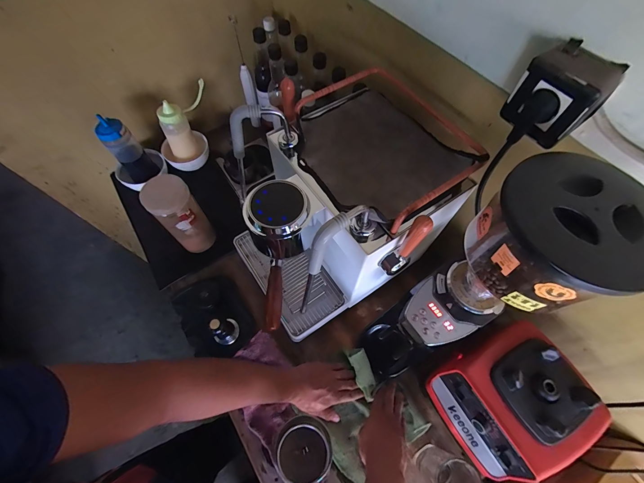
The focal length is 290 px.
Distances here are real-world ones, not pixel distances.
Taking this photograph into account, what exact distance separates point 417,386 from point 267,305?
1.213 feet

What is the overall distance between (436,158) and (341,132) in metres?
0.167

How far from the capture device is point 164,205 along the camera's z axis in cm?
56.1

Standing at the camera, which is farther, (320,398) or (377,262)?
(320,398)

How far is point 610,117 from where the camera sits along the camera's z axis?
0.321 meters

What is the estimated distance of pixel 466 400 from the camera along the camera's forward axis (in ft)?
1.599

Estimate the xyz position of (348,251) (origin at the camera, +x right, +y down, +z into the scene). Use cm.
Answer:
(5.6, 2.1, 59.7)

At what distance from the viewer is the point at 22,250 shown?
153.3 cm

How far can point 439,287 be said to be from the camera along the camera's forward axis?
0.466 meters

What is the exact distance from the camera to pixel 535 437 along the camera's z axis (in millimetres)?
436

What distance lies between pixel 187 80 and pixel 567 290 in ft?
2.788

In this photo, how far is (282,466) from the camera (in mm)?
421

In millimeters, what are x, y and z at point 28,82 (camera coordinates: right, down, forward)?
(-589, -318, 574)

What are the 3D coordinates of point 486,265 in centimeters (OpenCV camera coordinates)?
(18.5, 2.7, 32.1)

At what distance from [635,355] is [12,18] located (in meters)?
1.163

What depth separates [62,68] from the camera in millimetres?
581

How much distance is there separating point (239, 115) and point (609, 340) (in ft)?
2.291

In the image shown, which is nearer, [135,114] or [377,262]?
[377,262]

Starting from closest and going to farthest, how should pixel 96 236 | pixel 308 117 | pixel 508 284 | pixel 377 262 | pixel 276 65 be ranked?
pixel 508 284 < pixel 377 262 < pixel 308 117 < pixel 276 65 < pixel 96 236

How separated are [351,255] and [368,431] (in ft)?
1.056

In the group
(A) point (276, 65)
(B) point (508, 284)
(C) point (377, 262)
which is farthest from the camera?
(A) point (276, 65)

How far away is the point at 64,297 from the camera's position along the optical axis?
1.318 m

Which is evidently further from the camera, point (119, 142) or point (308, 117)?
point (119, 142)
